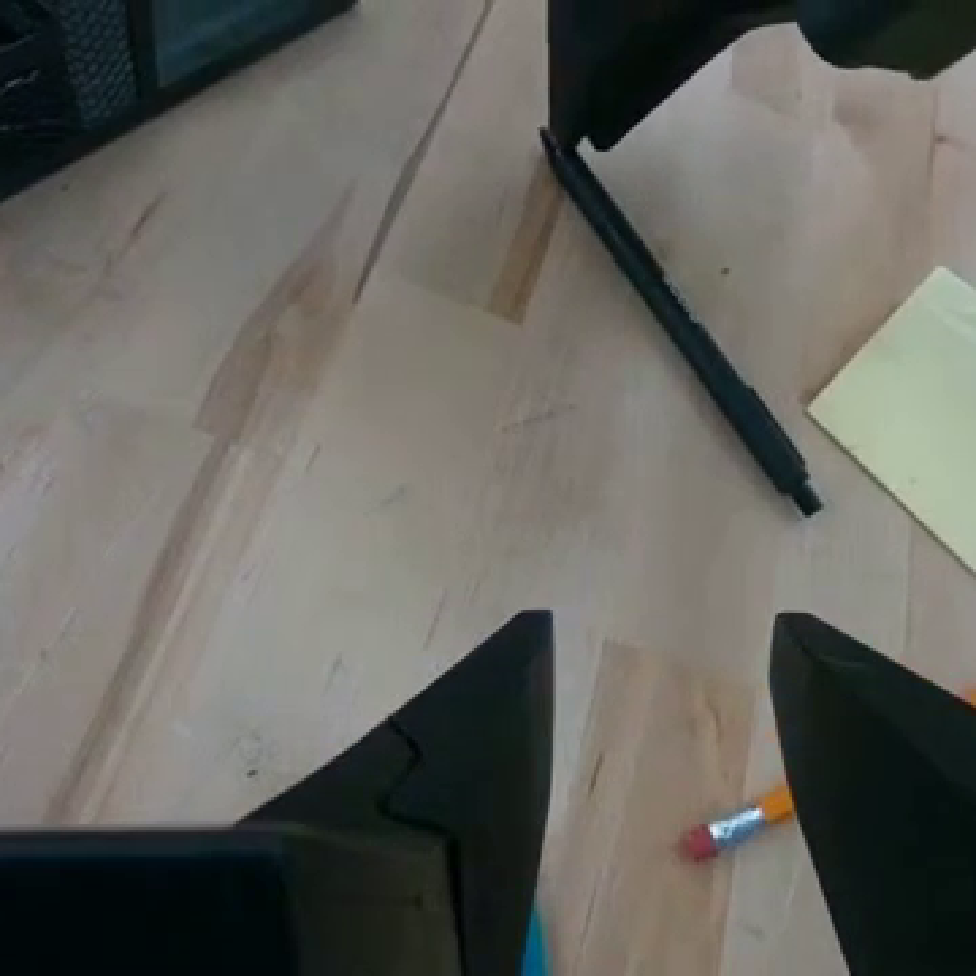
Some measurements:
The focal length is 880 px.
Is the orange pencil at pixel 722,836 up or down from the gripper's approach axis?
down
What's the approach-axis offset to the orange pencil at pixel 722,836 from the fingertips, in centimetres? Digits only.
7.1
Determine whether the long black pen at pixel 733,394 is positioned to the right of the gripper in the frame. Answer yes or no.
yes
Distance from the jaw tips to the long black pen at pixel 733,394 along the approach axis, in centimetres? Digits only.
15.6
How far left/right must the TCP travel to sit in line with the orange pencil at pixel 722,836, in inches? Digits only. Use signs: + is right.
0.8
